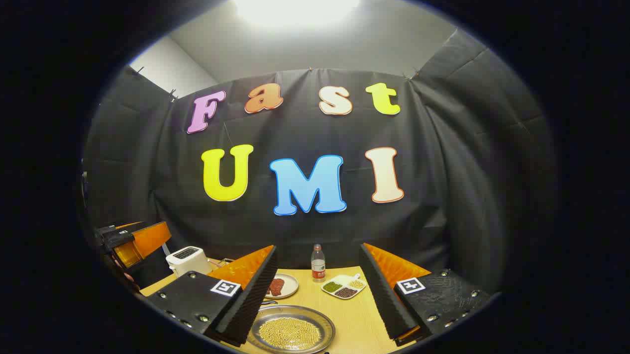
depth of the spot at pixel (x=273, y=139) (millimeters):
799
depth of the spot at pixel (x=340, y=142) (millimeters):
780
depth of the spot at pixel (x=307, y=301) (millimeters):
433
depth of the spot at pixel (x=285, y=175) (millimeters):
767
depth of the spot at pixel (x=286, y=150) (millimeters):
789
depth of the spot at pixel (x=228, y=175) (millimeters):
763
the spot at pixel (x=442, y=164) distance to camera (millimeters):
707
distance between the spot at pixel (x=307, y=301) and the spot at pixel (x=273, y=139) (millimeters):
864
